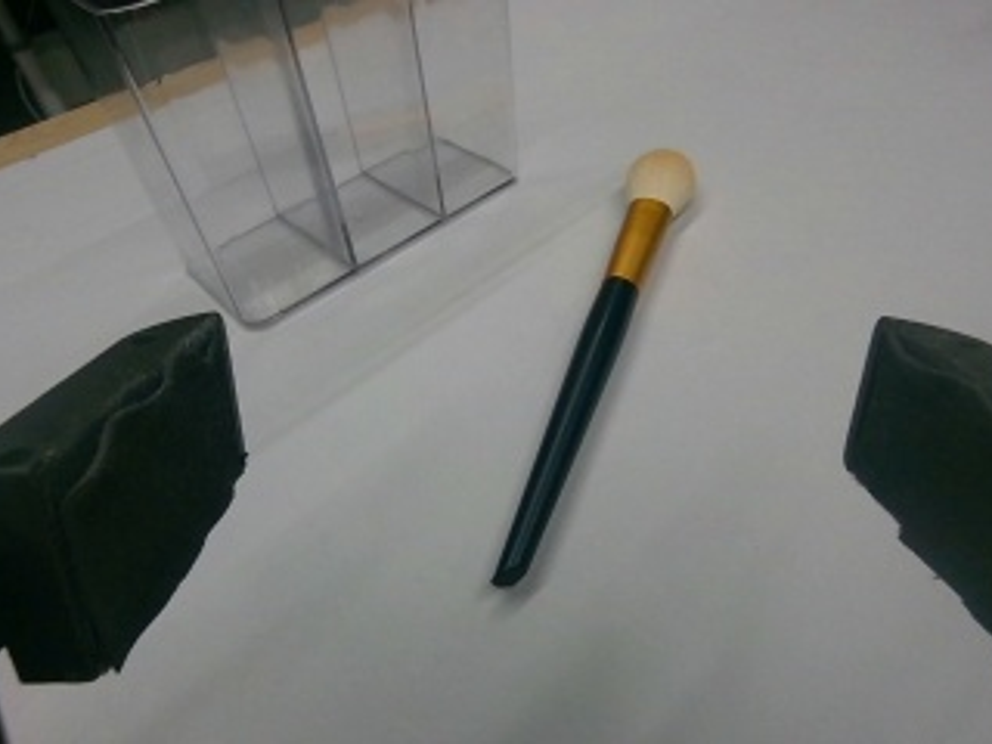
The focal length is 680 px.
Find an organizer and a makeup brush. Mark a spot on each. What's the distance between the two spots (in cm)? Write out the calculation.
Organizer: at (323, 137), depth ≈ 20.8 cm
Makeup brush: at (661, 178), depth ≈ 24.3 cm
Gap across the image ≈ 11.3 cm
Depth gap = 24.3 - 20.8 = 3.5 cm
Distance = √(gap across the image² + depth gap²) = √(11.3² + 3.5²) = 11.8 cm
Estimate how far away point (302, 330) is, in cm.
22.3
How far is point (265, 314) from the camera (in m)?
0.224
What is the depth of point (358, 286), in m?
0.237
